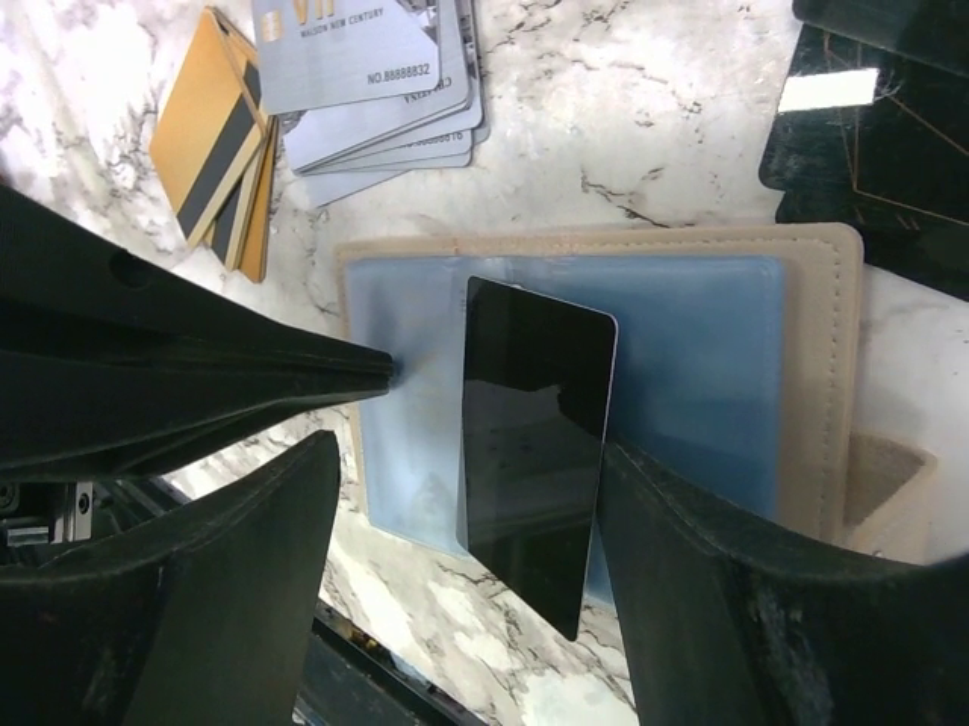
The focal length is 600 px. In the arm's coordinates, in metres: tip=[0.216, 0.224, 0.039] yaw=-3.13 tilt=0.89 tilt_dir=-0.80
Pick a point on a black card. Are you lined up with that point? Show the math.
Black card: pixel (539, 354)
Spot straight below the gripper: (496, 430)
Offset right in the image ~ 0.014 m
Offset up in the image ~ 0.023 m
Image right, in the arm's axes = (cos(yaw), sin(yaw)) = (cos(-3.13), sin(-3.13)) = (-1.000, -0.012)
Image up, in the arm's axes = (-sin(yaw), cos(yaw)) = (0.012, -1.000)
Move = offset right * image right + offset up * image up = 0.014 * (-1.000, -0.012) + 0.023 * (0.012, -1.000) = (-0.014, -0.023) m
New position = tip + move = (0.216, 0.224) + (-0.014, -0.023) = (0.202, 0.201) m
Distance to move = sqrt((-0.014)**2 + (-0.023)**2) = 0.027 m
Lined up (within 0.02 m)? 0.027 >= 0.02, so no
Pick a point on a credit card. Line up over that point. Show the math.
Credit card: pixel (327, 52)
Spot straight below the gripper: (496, 430)
Offset right in the image ~ -0.070 m
Offset up in the image ~ 0.103 m
Image right, in the arm's axes = (cos(yaw), sin(yaw)) = (cos(-3.13), sin(-3.13)) = (-1.000, -0.012)
Image up, in the arm's axes = (-sin(yaw), cos(yaw)) = (0.012, -1.000)
Move = offset right * image right + offset up * image up = -0.070 * (-1.000, -0.012) + 0.103 * (0.012, -1.000) = (0.071, -0.102) m
New position = tip + move = (0.216, 0.224) + (0.071, -0.102) = (0.287, 0.122) m
Distance to move = sqrt(0.071**2 + (-0.102)**2) = 0.124 m
Lined up already (within 0.02 m)? 0.124 >= 0.02, so no
